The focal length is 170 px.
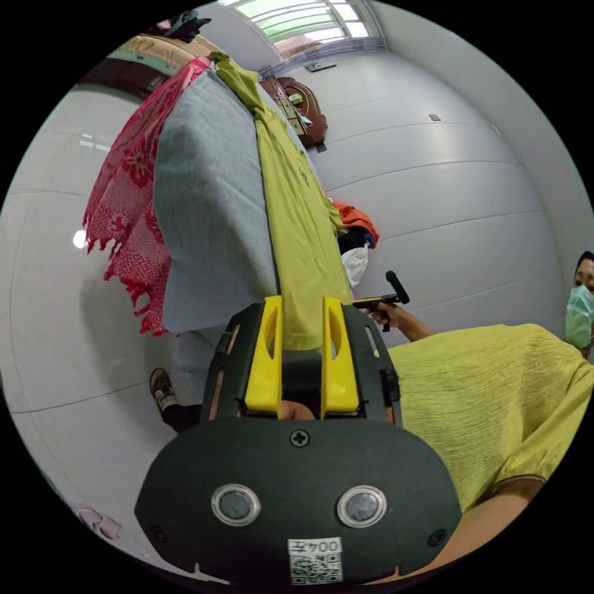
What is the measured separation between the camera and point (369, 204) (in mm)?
1172

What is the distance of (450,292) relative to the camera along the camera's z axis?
3.350ft

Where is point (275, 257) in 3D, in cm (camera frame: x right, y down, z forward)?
(-2.5, -5.0, 18.5)

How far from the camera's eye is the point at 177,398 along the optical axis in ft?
1.997

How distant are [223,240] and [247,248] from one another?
2.4cm

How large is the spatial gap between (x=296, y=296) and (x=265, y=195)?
13.9cm

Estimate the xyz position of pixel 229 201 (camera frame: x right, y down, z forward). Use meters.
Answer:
(-0.060, -0.088, 0.129)

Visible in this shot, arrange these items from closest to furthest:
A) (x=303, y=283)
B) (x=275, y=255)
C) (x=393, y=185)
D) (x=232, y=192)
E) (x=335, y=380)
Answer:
1. (x=335, y=380)
2. (x=232, y=192)
3. (x=275, y=255)
4. (x=303, y=283)
5. (x=393, y=185)

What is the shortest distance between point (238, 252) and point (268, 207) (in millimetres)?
87

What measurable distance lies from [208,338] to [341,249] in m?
0.851

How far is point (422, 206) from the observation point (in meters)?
1.011

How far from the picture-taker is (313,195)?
22.32 inches

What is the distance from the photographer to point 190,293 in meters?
0.179

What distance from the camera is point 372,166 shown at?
1108 mm

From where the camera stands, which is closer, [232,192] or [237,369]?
[237,369]

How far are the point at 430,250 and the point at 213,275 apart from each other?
1.428m

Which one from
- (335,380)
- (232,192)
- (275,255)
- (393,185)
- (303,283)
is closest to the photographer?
(335,380)

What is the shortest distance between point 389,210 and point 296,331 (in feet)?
4.501

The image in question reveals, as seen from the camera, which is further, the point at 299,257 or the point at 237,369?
the point at 299,257

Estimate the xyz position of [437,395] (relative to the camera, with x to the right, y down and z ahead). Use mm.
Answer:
(185, 123, 169)

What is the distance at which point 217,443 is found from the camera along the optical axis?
4.2cm

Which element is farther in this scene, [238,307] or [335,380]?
[238,307]

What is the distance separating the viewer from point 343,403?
6.1 cm
